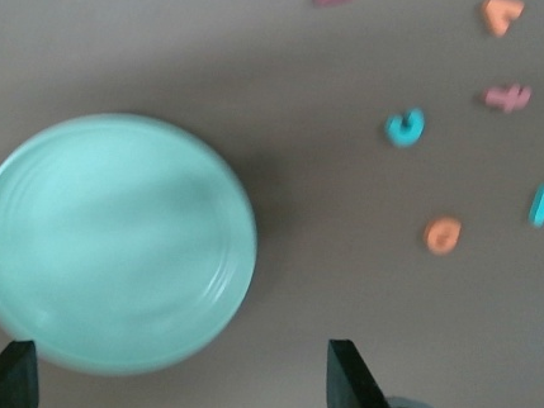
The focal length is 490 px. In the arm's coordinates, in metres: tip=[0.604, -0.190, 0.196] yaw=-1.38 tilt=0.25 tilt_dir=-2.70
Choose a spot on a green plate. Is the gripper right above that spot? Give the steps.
Green plate: at (113, 229)
Spot straight below the gripper: (181, 166)
Error right in the picture ≈ -0.052 m
Error up in the picture ≈ -0.049 m
Picture right, in the arm's axes = (cos(yaw), sin(yaw)) = (cos(-1.38), sin(-1.38)) = (0.190, -0.982)
Picture up, in the arm's axes = (-sin(yaw), cos(yaw)) = (0.982, 0.190)
Move = error right × picture right + error up × picture up = -0.052 × (0.190, -0.982) + (-0.049) × (0.982, 0.190) = (-0.058, 0.042) m
Goal = tip + move = (0.604, -0.190) + (-0.058, 0.042) = (0.546, -0.148) m
Distance to move = √((-0.058)² + 0.042²) = 0.072 m
Lined up (within 0.02 m)? 0.072 ≥ 0.02, so no
